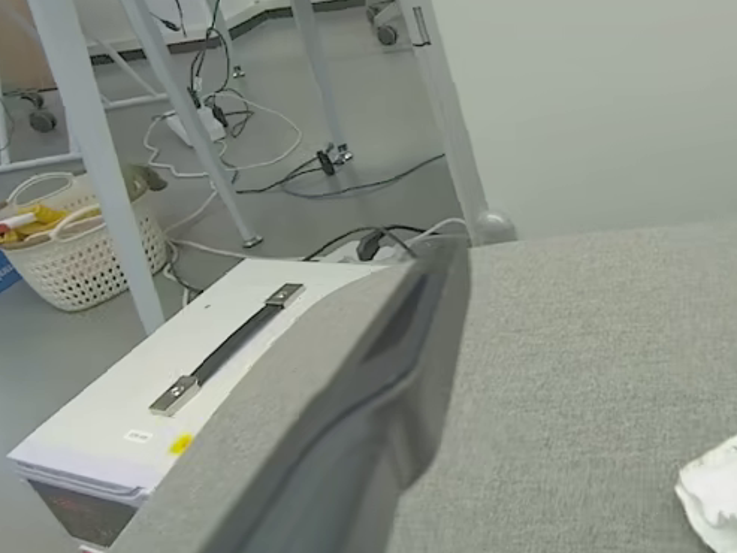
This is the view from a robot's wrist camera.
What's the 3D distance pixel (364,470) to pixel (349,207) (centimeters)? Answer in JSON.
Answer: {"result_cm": 139.7}
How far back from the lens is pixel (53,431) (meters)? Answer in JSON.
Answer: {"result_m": 0.811}
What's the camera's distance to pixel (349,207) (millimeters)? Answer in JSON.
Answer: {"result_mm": 1466}
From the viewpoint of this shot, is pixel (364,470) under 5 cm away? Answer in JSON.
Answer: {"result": false}
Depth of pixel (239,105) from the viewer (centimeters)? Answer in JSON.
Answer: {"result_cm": 221.3}
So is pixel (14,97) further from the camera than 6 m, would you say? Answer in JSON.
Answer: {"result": false}
